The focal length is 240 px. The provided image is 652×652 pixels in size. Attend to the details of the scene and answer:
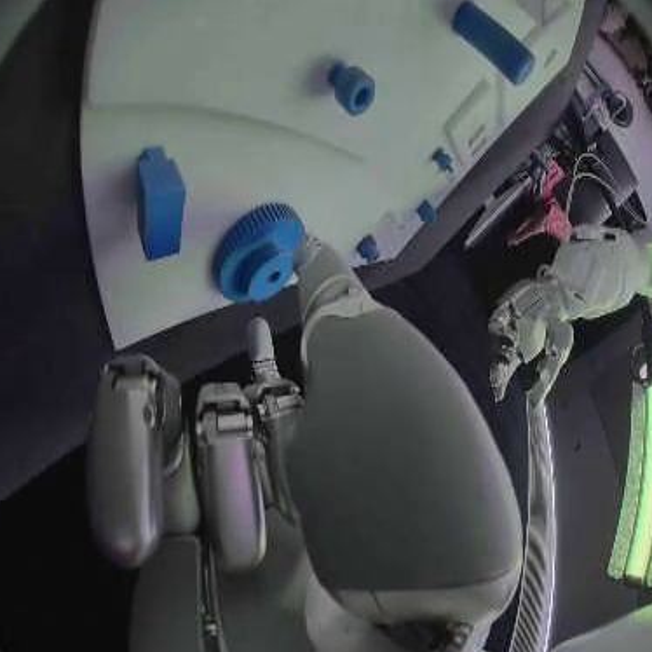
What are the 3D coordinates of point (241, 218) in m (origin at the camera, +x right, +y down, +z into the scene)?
(-0.045, -0.046, 0.118)

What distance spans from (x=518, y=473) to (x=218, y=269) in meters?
2.067

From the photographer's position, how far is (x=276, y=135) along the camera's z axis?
9.2 centimetres

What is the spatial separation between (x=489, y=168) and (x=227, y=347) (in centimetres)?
47.2

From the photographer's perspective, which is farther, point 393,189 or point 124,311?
point 393,189

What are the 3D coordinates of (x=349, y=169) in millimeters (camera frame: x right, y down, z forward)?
(15, -83, 145)

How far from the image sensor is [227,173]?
0.299 feet

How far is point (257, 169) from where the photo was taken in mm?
100

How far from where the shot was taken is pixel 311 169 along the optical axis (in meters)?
0.124

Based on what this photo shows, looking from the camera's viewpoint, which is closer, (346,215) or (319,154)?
(319,154)

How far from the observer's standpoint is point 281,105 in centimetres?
7.2

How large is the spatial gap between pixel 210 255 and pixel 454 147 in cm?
22.8

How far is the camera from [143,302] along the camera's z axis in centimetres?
10.6

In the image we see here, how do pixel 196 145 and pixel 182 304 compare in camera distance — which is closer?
pixel 196 145

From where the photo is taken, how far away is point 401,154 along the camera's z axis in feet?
0.540

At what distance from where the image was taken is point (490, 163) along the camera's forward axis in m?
0.317

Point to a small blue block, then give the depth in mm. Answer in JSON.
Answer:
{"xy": [161, 201], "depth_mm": 54}

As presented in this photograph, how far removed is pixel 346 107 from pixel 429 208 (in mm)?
241
